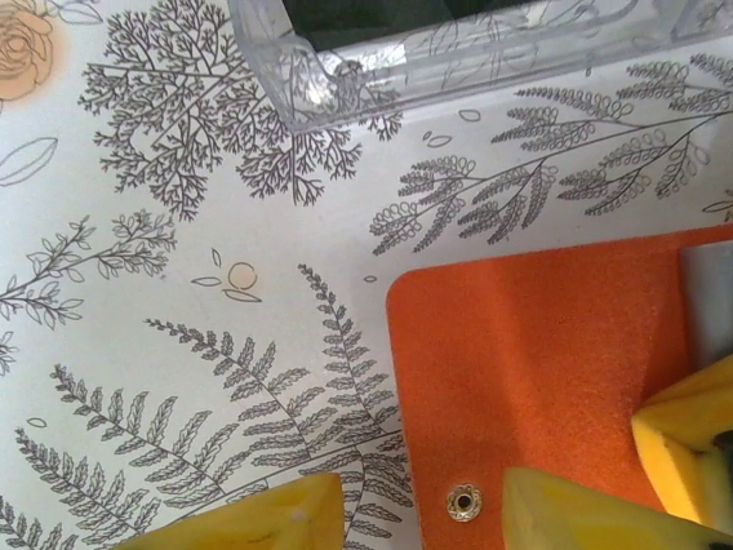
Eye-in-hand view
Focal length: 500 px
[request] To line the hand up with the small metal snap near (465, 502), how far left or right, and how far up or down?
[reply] Right: 1.0 centimetres and down: 1.7 centimetres.
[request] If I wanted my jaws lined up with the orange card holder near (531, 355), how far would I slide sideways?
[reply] Right: 2.5 centimetres.
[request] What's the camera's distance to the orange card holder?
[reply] 11.5 centimetres.
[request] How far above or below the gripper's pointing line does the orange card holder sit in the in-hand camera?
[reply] Up: 1.2 centimetres.
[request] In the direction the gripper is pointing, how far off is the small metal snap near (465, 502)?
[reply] 1.4 centimetres.
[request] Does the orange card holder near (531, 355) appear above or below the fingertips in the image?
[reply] Above.
